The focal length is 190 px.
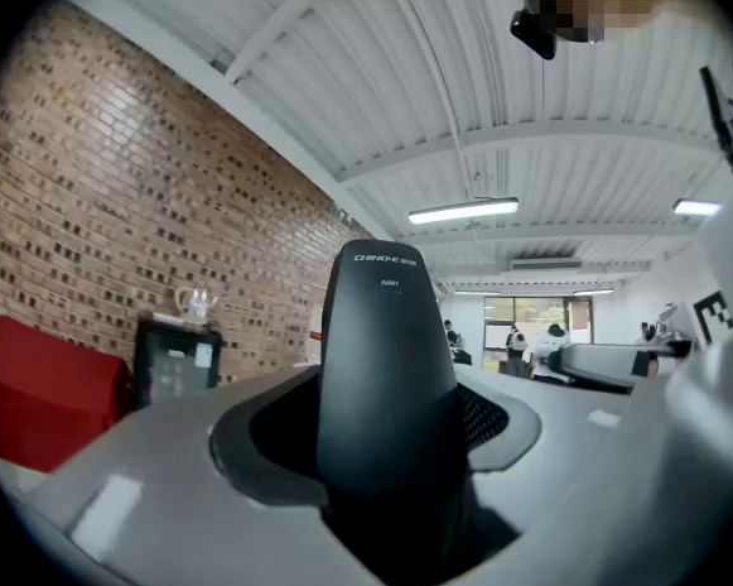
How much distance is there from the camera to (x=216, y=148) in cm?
101.9

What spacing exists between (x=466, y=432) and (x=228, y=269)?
1.55m

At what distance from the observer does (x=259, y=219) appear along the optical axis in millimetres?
1341

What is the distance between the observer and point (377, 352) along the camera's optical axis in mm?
85

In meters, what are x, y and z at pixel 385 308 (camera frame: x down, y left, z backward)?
(0.008, -0.010, -0.096)

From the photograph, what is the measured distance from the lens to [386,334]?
0.09 metres

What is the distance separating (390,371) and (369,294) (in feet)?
0.13

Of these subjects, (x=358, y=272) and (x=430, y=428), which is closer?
(x=430, y=428)

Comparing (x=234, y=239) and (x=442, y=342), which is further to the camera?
(x=234, y=239)

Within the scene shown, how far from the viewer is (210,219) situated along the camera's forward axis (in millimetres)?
1078

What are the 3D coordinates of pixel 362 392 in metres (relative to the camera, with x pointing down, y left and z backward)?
(0.041, 0.002, -0.075)

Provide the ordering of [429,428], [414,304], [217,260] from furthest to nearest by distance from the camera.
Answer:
[217,260] → [414,304] → [429,428]

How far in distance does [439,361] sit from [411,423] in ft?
0.10

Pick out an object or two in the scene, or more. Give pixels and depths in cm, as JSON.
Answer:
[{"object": "dark shell", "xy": [387, 375], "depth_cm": 8.0}]

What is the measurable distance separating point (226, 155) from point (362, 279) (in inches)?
71.50

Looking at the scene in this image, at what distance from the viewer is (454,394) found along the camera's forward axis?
0.08 m

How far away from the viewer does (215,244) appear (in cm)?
112.2

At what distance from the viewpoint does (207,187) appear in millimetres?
1037
